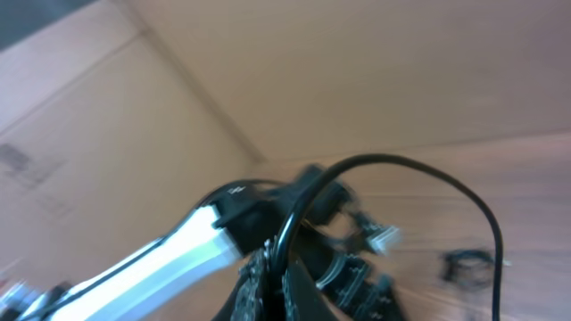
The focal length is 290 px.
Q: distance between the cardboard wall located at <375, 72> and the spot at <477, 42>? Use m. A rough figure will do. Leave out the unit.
0.20
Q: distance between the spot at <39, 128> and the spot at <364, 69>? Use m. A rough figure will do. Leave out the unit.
0.87
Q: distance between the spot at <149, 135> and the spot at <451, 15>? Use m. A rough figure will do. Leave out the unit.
0.90
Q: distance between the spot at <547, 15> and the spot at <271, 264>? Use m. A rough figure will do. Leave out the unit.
0.61
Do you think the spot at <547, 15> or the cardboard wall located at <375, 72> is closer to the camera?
spot at <547, 15>
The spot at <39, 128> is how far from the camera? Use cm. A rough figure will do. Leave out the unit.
79
